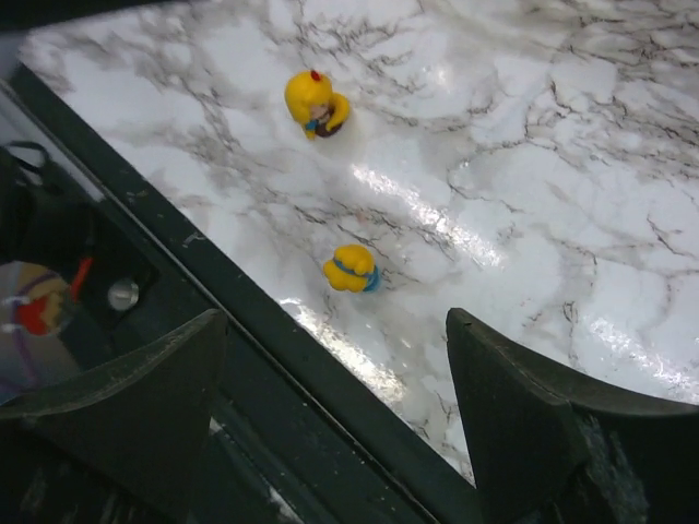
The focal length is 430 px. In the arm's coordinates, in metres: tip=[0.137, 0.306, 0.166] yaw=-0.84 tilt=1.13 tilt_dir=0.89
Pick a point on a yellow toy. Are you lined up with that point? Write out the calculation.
Yellow toy: at (321, 109)
Spot straight below the gripper: (415, 342)
Error right in the image ≈ -0.054 m
Error up in the image ≈ 0.166 m
Image right, in the arm's axes = (cos(yaw), sin(yaw)) = (cos(-0.84), sin(-0.84)) = (0.667, -0.745)
Image up, in the arm's axes = (-sin(yaw), cos(yaw)) = (0.745, 0.667)
Move = error right · image right + error up · image up = -0.054 · (0.667, -0.745) + 0.166 · (0.745, 0.667) = (0.088, 0.151) m
Goal = tip + move = (0.137, 0.306) + (0.088, 0.151) = (0.225, 0.457) m
Distance to move = √(0.088² + 0.151²) = 0.175 m
Lined up (within 0.02 m)? 0.175 ≥ 0.02, so no
